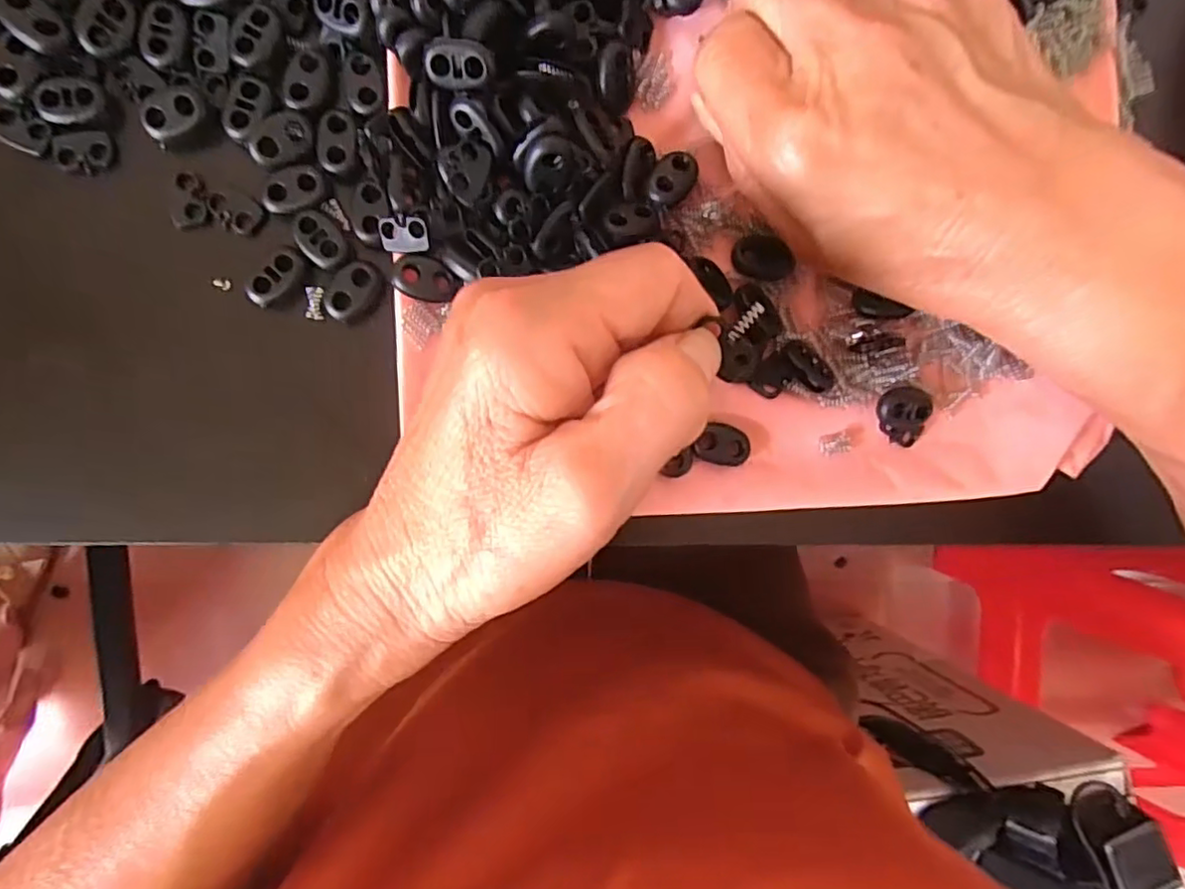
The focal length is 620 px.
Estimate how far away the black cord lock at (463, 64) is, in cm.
19.2
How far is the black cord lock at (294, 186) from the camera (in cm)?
20.6
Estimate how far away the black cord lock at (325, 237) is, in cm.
20.9
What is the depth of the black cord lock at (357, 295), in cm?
21.0
